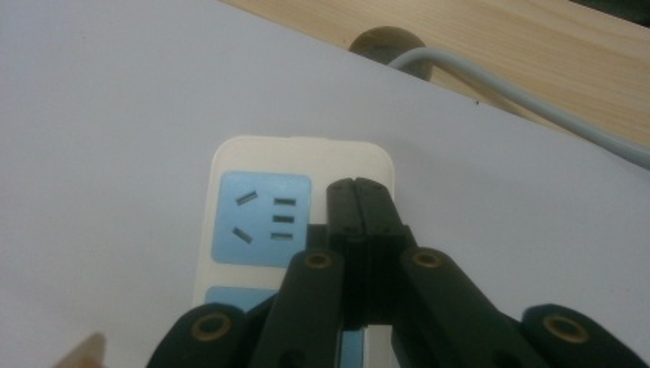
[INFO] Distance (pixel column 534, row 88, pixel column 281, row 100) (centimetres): 14.2
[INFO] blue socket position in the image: column 262, row 215
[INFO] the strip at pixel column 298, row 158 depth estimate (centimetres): 12.9
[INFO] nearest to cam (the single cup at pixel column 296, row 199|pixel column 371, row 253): No single cup in view
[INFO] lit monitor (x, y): Can't see any lit monitor
